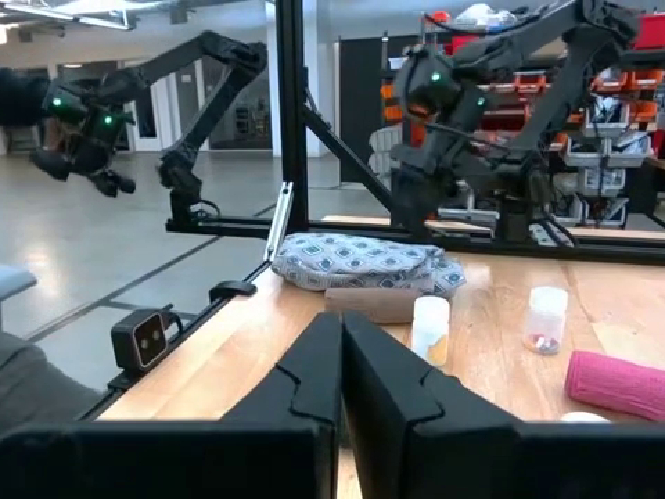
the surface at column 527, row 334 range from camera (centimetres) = 48.1
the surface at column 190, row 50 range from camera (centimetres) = 76.0
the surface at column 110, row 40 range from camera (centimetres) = 485.6
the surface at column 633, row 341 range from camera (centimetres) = 49.2
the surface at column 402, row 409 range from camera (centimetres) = 6.3
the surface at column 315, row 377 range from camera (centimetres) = 7.1
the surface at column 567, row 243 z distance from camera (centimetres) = 72.0
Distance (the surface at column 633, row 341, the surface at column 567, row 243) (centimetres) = 25.5
